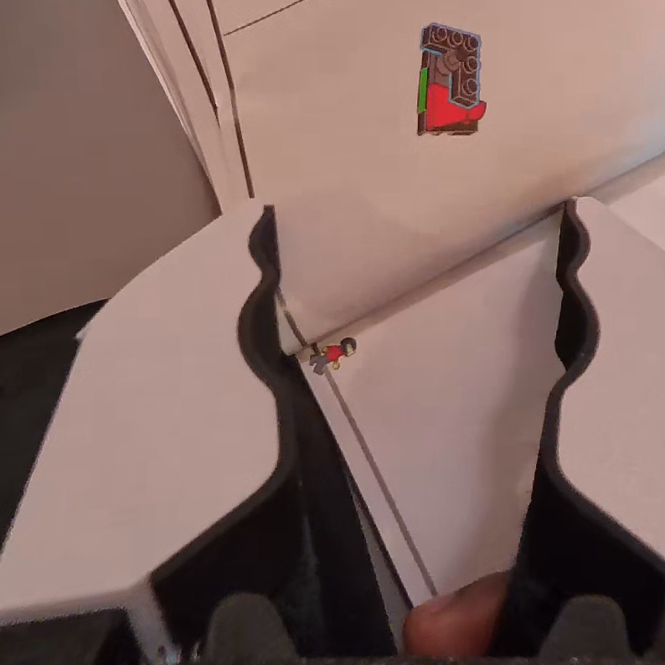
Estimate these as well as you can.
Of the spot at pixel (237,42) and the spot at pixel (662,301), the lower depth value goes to the spot at pixel (662,301).
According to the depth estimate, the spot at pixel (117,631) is 3 inches from the camera.
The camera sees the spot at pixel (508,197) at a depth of 5 inches.
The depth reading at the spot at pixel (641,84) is 5 inches.
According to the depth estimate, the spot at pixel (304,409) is 6 inches from the camera.
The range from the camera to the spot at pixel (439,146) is 6 inches.
